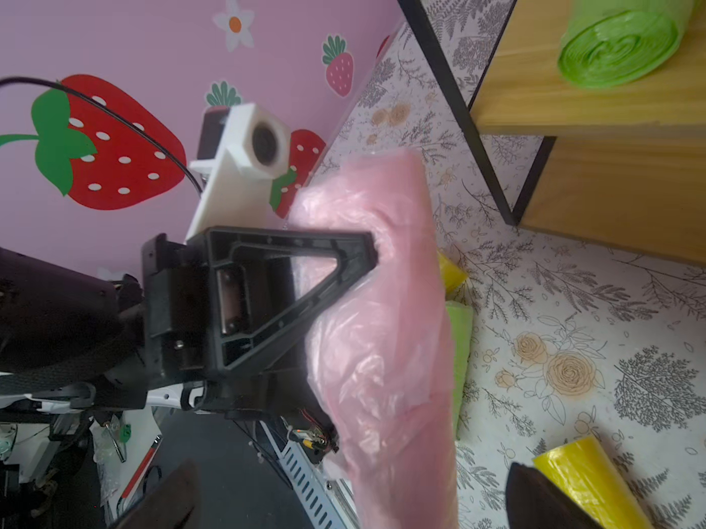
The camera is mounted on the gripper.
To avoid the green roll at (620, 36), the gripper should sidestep left.
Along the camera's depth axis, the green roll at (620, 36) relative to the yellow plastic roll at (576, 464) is closer.
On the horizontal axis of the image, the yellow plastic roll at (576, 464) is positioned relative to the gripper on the right.
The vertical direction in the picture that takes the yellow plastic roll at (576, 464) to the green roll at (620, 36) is up.
